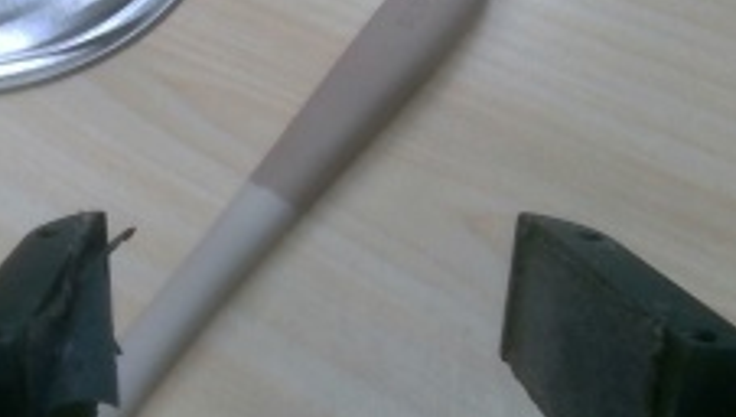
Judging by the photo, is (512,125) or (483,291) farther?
(512,125)

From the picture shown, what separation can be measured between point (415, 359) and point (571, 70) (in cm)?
10.3

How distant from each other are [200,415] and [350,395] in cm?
3.6

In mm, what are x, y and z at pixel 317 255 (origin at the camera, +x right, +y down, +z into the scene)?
(-14, 12, 186)

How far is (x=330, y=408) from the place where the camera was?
0.169 meters

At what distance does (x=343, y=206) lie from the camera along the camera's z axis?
0.194m

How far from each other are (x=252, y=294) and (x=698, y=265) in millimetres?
115

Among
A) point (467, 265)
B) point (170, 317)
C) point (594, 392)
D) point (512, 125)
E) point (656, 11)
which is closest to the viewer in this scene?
point (594, 392)

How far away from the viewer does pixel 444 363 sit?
0.583 ft

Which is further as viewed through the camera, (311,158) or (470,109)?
(470,109)

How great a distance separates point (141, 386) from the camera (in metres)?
0.163

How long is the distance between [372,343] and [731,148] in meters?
0.118

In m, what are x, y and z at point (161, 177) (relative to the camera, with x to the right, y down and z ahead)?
(-0.058, -0.009, 0.191)

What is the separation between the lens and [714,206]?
208 millimetres

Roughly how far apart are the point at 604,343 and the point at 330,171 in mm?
117

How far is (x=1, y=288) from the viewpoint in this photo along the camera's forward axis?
0.236 feet

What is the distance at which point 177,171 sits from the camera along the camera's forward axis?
0.192 metres

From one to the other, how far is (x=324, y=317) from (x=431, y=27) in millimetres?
90

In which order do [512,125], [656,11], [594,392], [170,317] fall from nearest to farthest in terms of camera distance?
[594,392]
[170,317]
[512,125]
[656,11]

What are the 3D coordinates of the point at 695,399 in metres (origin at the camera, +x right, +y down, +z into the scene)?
(0.031, 0.018, 0.074)

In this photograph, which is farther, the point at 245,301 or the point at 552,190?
the point at 552,190

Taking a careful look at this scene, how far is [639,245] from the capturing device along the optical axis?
20.0cm

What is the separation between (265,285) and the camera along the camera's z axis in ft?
0.592
